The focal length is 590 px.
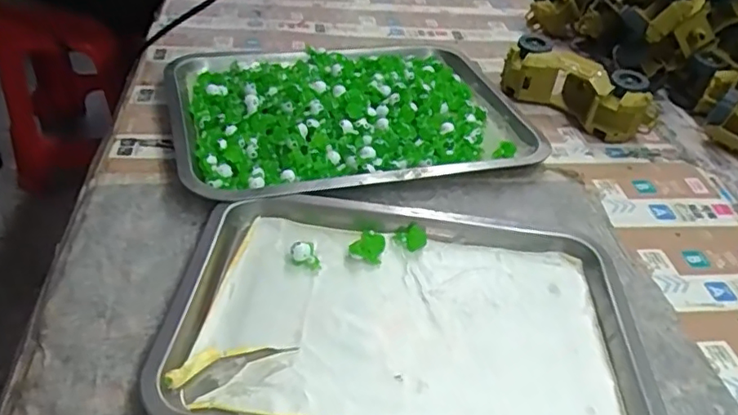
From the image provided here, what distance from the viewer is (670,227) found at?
522mm

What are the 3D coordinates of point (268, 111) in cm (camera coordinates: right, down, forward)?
(-9.6, -9.2, 56.1)

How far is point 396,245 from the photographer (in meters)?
0.467

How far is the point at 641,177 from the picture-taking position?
576 millimetres

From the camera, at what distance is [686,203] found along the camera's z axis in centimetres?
54.9

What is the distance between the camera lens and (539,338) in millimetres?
413

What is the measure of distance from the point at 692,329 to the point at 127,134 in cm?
51.0

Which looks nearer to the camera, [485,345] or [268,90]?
[485,345]

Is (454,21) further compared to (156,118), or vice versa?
(454,21)

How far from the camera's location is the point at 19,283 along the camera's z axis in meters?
1.264

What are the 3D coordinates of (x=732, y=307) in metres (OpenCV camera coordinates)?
(0.283, 0.078, 0.455)

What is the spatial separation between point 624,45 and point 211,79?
482 mm

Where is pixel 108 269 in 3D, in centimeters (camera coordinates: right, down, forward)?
(-18.8, 4.5, 42.4)

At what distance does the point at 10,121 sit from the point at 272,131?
144.6 cm

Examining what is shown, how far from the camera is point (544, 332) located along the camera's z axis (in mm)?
417

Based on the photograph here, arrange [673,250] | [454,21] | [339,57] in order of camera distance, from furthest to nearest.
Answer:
[454,21] → [339,57] → [673,250]

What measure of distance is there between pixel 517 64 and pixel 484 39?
0.178 metres

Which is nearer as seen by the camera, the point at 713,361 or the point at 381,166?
the point at 713,361

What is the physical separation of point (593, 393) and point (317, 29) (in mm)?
574

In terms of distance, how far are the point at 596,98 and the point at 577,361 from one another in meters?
0.314

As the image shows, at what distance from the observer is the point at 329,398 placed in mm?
362

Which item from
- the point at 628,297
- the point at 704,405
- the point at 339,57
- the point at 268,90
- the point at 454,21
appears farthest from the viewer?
the point at 454,21

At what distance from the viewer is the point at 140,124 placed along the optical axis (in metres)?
0.577
